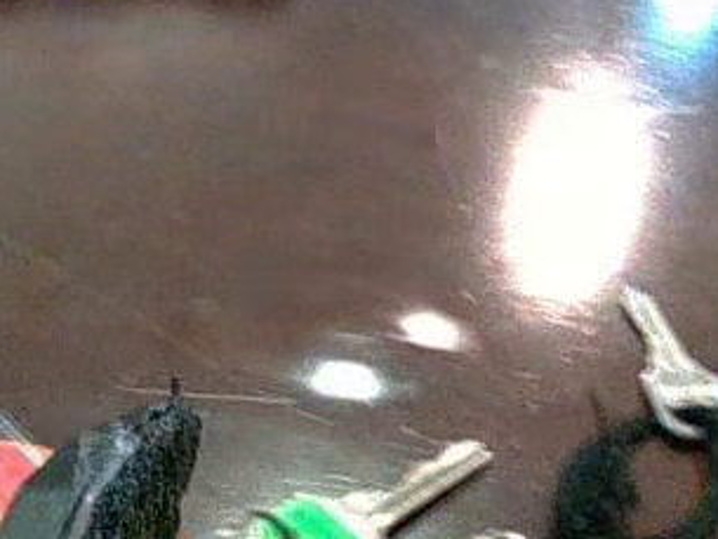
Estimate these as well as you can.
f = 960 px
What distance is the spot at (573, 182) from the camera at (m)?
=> 0.280
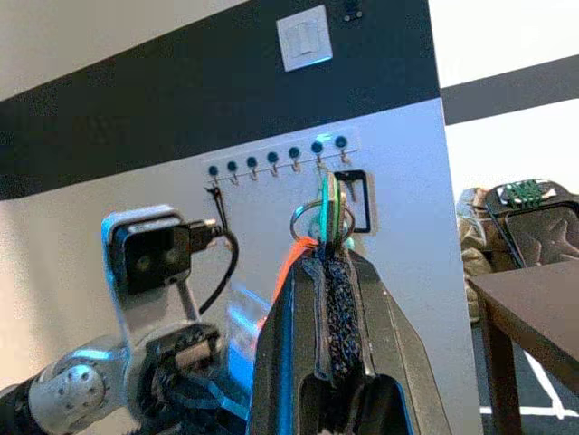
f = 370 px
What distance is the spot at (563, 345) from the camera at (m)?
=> 0.425
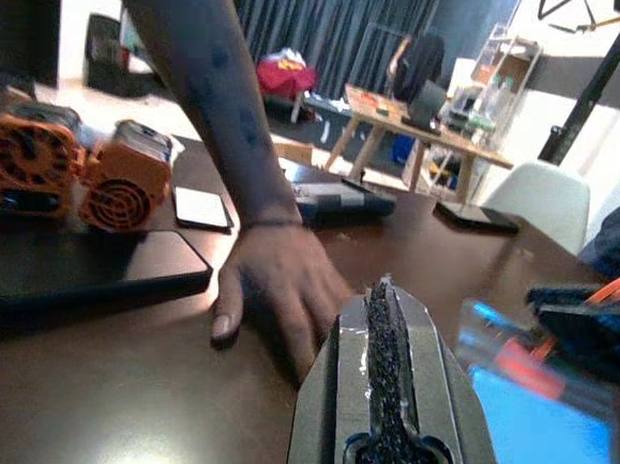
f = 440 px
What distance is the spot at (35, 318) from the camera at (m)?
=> 0.274
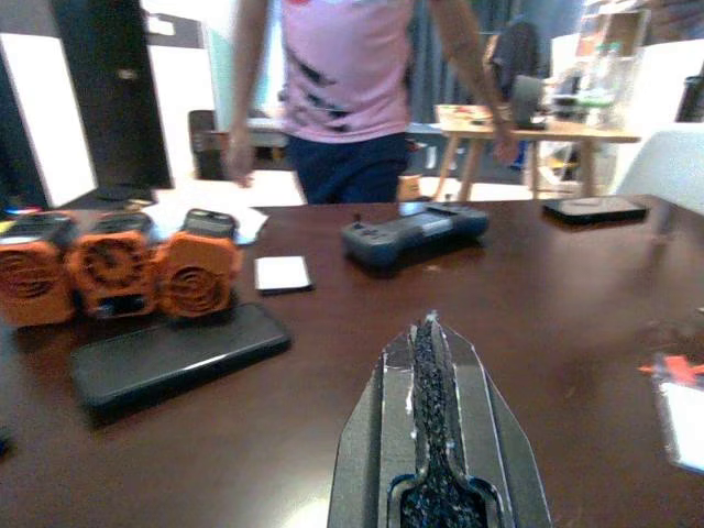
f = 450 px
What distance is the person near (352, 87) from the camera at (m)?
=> 0.907
